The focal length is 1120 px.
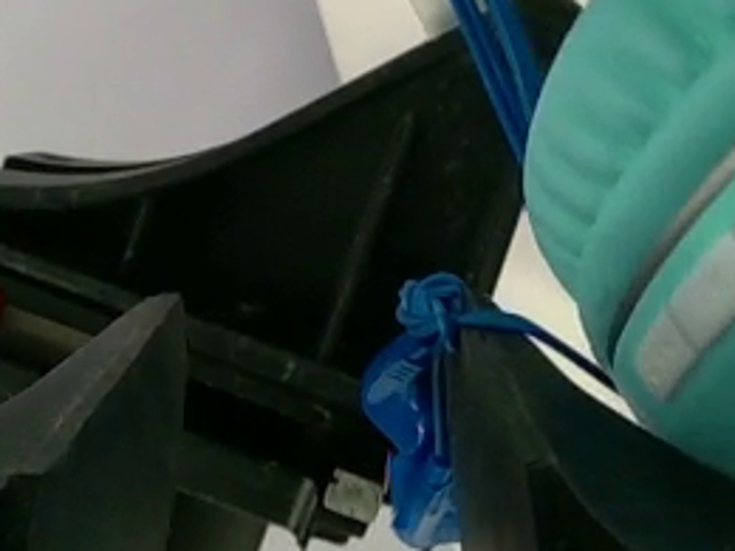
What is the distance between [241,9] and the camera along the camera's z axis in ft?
2.225

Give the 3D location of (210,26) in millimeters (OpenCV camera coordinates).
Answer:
(-97, -153, 677)

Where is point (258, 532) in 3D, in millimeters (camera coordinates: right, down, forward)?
(-21, 50, 224)

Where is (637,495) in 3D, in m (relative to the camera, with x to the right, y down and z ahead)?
(0.019, 0.016, 0.082)

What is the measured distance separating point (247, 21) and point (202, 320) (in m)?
0.511

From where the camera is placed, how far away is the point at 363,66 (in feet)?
1.780

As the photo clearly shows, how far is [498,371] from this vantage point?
11.2 cm

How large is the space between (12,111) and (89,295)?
508mm

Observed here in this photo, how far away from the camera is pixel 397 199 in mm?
203

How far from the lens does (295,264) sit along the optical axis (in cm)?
20.4

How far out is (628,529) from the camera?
0.074m

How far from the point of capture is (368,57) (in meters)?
0.528

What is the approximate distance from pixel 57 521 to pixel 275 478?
111 millimetres

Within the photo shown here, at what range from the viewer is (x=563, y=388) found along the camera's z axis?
108 mm

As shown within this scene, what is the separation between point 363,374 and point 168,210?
0.154 ft

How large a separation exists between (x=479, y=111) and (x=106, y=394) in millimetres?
114

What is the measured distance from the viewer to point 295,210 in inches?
8.02
